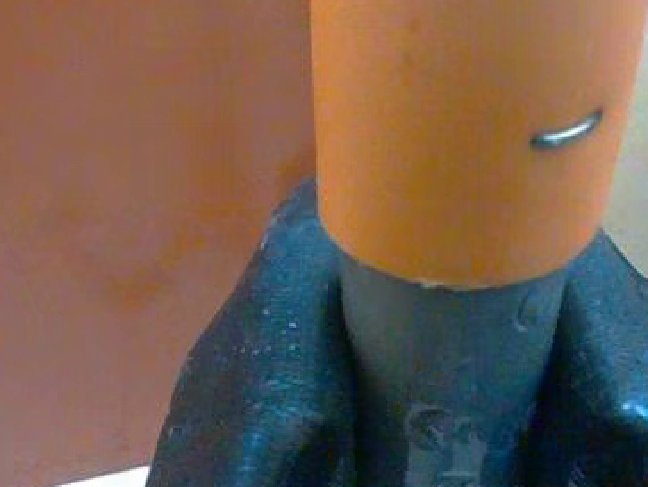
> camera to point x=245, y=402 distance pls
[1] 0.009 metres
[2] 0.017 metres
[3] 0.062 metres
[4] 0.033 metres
3
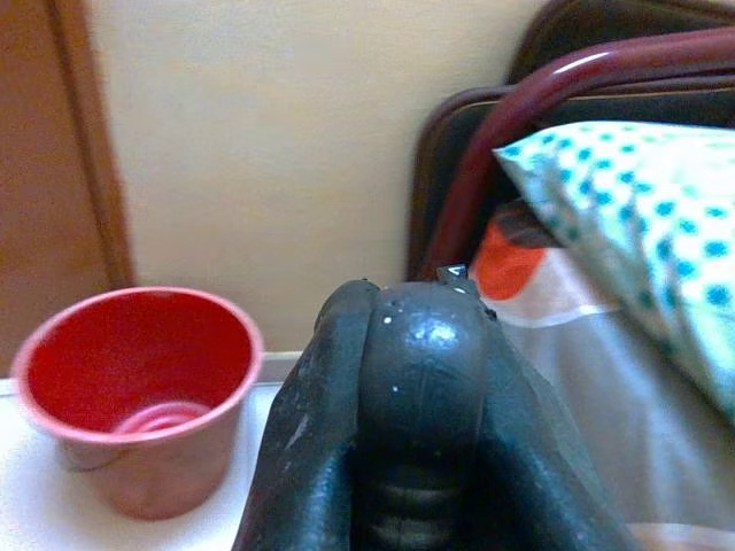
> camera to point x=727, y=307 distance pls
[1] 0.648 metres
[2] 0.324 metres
2
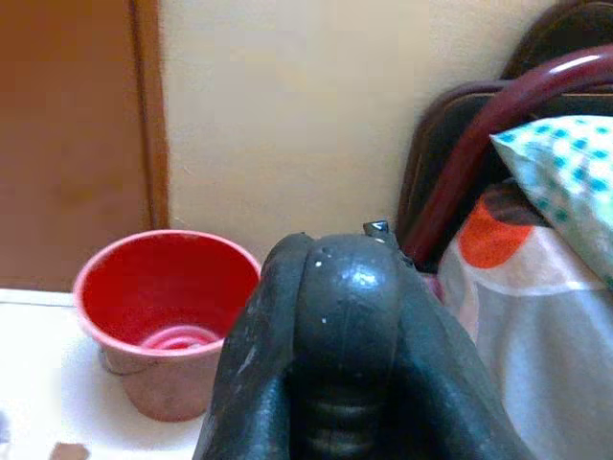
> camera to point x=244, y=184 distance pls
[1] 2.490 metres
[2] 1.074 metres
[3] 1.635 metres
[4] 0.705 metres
4
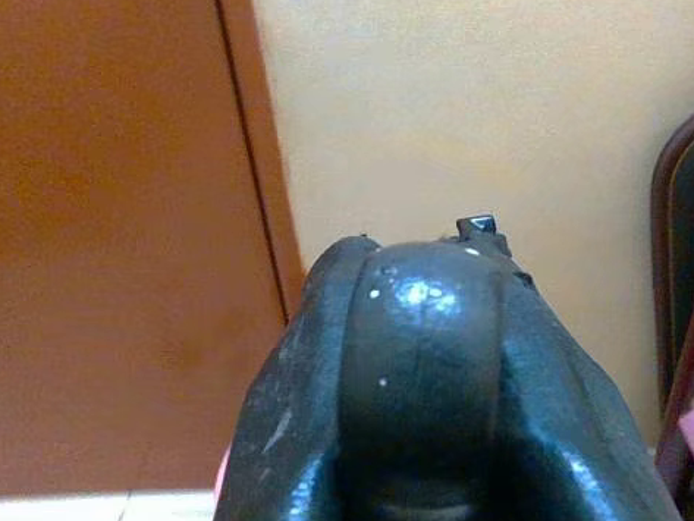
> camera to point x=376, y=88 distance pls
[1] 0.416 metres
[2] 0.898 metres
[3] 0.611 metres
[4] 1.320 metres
3
